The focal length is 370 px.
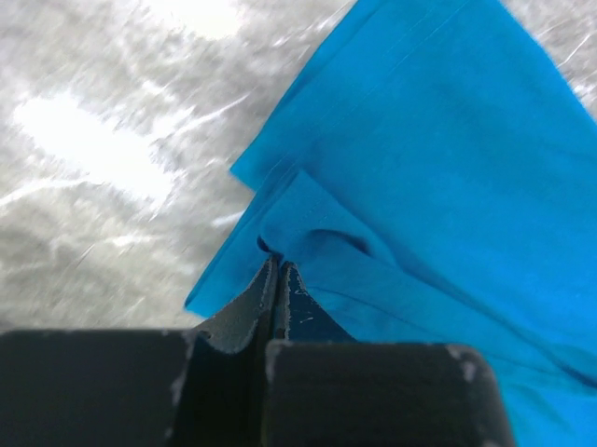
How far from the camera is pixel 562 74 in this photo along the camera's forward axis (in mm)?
160

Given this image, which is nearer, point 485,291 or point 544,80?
point 544,80

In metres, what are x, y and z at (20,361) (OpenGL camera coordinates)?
(-0.025, -0.012, -0.032)

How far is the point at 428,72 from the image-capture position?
147 millimetres

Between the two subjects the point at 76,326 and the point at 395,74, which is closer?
the point at 395,74

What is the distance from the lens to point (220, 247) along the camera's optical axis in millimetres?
169

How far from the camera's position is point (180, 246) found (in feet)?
0.543

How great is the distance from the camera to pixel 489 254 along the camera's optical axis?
189mm

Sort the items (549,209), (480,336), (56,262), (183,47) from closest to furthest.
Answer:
(183,47) → (56,262) → (549,209) → (480,336)

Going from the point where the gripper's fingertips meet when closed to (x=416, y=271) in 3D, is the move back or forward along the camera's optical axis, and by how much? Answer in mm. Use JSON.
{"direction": "forward", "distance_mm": 36}

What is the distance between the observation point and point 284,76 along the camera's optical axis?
14.4cm

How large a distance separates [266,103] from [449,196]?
0.311 feet

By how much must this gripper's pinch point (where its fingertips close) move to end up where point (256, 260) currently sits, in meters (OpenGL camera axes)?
(-0.013, 0.002, -0.019)

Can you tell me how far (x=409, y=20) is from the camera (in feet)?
0.455

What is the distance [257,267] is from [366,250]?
5.2 centimetres

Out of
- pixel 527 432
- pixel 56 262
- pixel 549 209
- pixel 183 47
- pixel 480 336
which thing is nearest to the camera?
pixel 183 47

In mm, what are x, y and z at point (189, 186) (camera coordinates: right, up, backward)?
(-46, 17, -156)

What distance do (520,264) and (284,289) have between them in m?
0.150

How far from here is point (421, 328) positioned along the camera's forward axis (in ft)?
0.653

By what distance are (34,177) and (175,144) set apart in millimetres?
58

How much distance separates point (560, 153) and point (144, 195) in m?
0.188

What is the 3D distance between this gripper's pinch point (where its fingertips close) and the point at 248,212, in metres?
0.031

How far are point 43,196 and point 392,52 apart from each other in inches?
6.01

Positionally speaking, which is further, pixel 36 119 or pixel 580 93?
pixel 580 93

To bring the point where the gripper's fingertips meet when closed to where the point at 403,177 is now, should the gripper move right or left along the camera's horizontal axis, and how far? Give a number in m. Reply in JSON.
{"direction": "right", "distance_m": 0.054}

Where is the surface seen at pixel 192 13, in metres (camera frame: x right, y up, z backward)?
(-0.038, 0.077, -0.131)

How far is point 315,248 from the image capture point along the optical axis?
172mm
